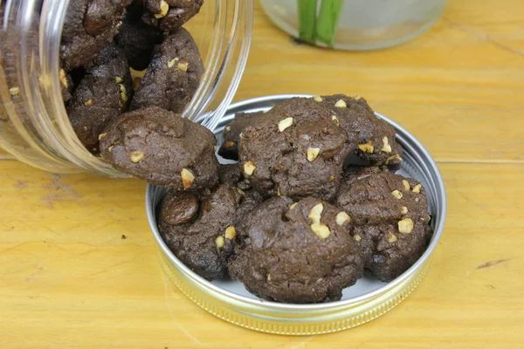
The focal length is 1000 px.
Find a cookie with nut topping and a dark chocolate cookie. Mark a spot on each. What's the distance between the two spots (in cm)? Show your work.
Cookie with nut topping: pixel (296, 250), depth ≈ 29.8 cm
Dark chocolate cookie: pixel (353, 122), depth ≈ 32.7 cm
Gap across the image ≈ 4.4 cm
Depth gap = 32.7 - 29.8 = 2.9 cm
Distance = √(gap across the image² + depth gap²) = √(4.4² + 2.9²) = 5.3 cm
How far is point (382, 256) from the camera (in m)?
0.315
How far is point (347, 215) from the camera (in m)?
0.307
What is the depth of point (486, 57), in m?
0.433
